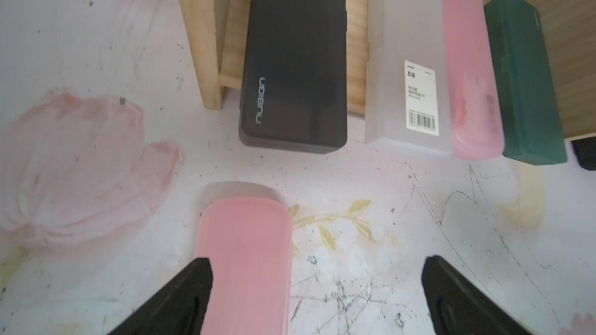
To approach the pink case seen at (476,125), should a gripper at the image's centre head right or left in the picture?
right
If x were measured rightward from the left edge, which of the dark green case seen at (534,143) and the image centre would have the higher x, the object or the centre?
the object
